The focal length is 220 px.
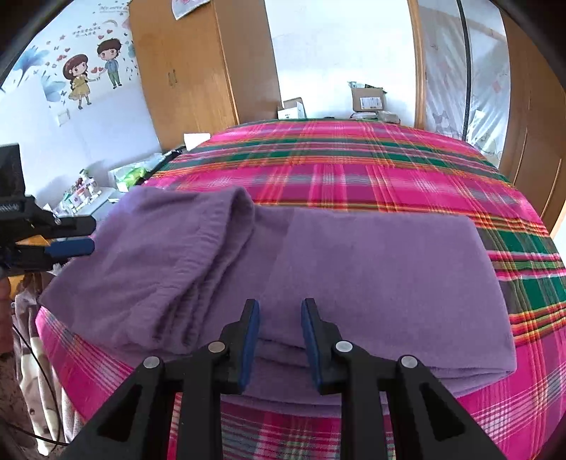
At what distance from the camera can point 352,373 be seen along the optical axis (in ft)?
0.203

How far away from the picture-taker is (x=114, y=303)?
137mm

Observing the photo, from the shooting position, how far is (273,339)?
11.9 centimetres

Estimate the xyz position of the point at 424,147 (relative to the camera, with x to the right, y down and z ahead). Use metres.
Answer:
(0.308, -0.217, 0.353)

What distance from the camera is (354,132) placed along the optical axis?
1.394 feet

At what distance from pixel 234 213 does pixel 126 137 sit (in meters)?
1.610

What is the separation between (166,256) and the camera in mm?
168

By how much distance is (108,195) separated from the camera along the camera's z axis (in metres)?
0.790

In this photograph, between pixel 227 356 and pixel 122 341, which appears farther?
pixel 122 341

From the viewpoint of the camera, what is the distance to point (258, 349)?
0.119 m

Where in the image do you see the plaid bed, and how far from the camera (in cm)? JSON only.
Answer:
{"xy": [354, 170], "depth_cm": 28.5}

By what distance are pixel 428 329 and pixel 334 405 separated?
0.232 ft

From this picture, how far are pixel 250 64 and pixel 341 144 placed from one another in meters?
1.094

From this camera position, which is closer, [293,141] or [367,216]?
[367,216]

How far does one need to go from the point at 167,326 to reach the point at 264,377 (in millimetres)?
68

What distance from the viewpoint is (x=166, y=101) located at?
1.065m

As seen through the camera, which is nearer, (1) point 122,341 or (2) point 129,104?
(1) point 122,341

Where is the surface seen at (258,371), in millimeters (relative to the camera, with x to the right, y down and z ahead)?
(-13, 72, 112)

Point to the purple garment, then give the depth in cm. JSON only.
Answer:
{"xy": [354, 269], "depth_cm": 14.2}
